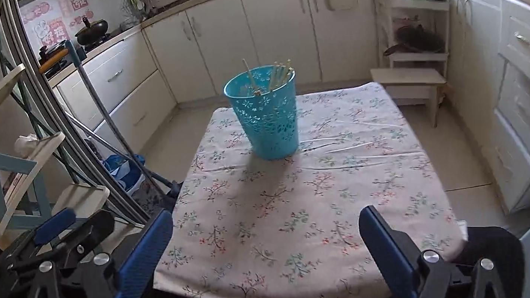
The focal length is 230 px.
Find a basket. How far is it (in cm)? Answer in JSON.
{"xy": [267, 118], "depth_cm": 40.1}
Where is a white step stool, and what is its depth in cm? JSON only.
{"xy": [396, 81], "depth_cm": 90.4}
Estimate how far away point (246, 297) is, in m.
0.274
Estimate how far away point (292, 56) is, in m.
1.331
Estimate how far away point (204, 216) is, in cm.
40.0
